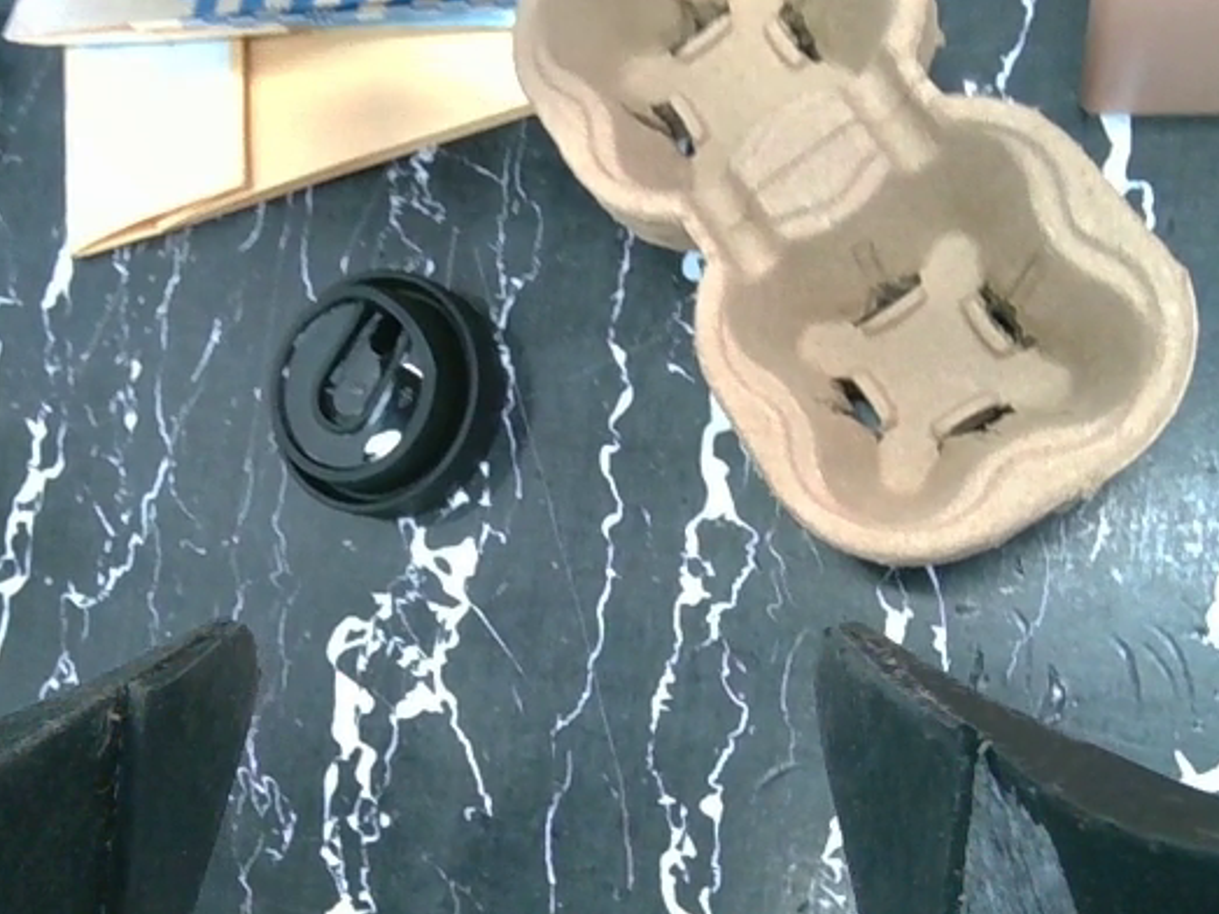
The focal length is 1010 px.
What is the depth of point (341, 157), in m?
0.398
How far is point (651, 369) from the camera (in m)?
0.344
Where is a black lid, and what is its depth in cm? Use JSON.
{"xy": [390, 369], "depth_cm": 34.8}
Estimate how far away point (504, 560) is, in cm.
35.9
